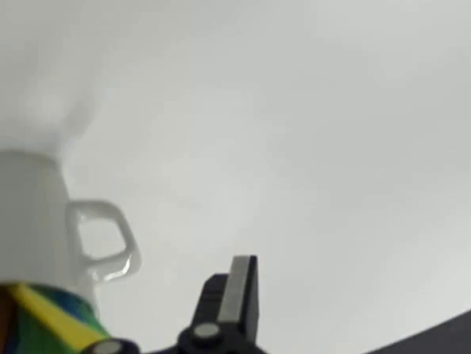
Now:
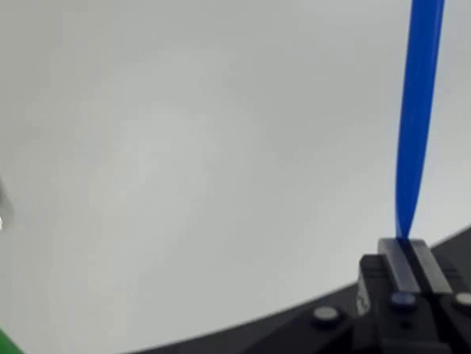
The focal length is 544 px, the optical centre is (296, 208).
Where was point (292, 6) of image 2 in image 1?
[383, 72]
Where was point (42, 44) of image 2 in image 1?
[168, 109]
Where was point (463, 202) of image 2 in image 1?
out of view
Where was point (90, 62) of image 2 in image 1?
[204, 123]
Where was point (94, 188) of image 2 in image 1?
[193, 235]
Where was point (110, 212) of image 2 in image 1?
[203, 257]
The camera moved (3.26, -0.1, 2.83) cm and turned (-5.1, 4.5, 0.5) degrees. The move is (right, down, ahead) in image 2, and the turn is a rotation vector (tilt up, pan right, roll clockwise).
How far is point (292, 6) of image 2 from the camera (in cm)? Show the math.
Same point in image 1: (383, 72)
Lens distortion: small
Without the rotation = (383, 72) rotated by (5.1, -4.5, -0.5) degrees = (340, 20)
Disparity in x = 340 - 292 = 48 px
Pixels from centre = 340 - 296 = 44 px
Depth = (focal length * move right - pixels from centre * move ahead) / disparity = (544 * 3.26 - 44 * 2.83) / 48 = (1773.44 - 124.52) / 48 = 1648.92 / 48 = 34.4 cm
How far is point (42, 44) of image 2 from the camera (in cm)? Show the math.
Same point in image 1: (168, 109)
Lens distortion: small
Without the rotation = (168, 109) rotated by (5.1, -4.5, -0.5) degrees = (118, 57)
Disparity in x = 118 - 42 = 76 px
Pixels from centre = 118 - 296 = -178 px
Depth = (focal length * move right - pixels from centre * move ahead) / disparity = (544 * 3.26 - (-178) * 2.83) / 76 = (1773.44 - (-503.74)) / 76 = 2277.18 / 76 = 30.0 cm
